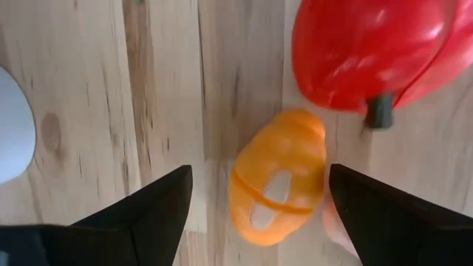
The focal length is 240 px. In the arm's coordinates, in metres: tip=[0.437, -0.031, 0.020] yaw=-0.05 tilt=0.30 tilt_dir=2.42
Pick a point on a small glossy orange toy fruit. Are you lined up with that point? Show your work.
Small glossy orange toy fruit: at (278, 177)
Where the gripper would land: (264, 173)
Error right in the picture ≈ 0.007 m
Error up in the picture ≈ 0.002 m
Picture right, in the arm's axes = (cos(yaw), sin(yaw)) = (cos(-0.05), sin(-0.05)) = (0.999, -0.050)
Picture up, in the arm's axes = (-sin(yaw), cos(yaw)) = (0.050, 0.999)
Move = error right × picture right + error up × picture up = 0.007 × (0.999, -0.050) + 0.002 × (0.050, 0.999) = (0.007, 0.002) m
Target = tip + move = (0.437, -0.031) + (0.007, 0.002) = (0.444, -0.029) m
Length of the move = √(0.007² + 0.002²) = 0.007 m
Lined up (within 0.02 m)? 0.007 < 0.02, so yes
